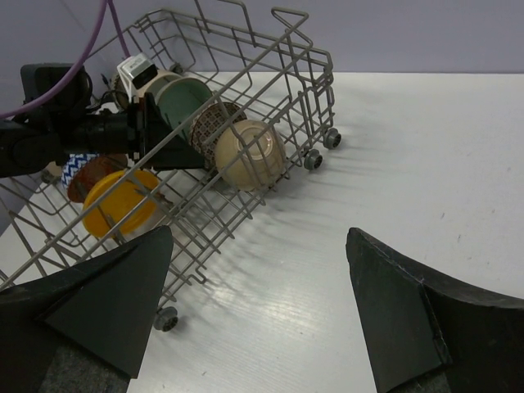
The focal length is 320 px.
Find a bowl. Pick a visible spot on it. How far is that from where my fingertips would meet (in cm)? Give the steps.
Where the fingertips would meet: at (256, 234), depth ≈ 14.9 cm
Bowl: at (255, 173), depth ≈ 46.0 cm
Ahead = object depth - fingertip depth = 46.0 - 14.9 = 31.1 cm
Right of the fingertips ≈ -1.2 cm
Down from the fingertips ≈ -4.7 cm
Straight-line distance = √(ahead² + right² + down²) = √(31.1² + (-1.2)² + (-4.7)²) = 31.5 cm
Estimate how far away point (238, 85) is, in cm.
69.8
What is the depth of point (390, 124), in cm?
54.7
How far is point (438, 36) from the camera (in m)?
0.527
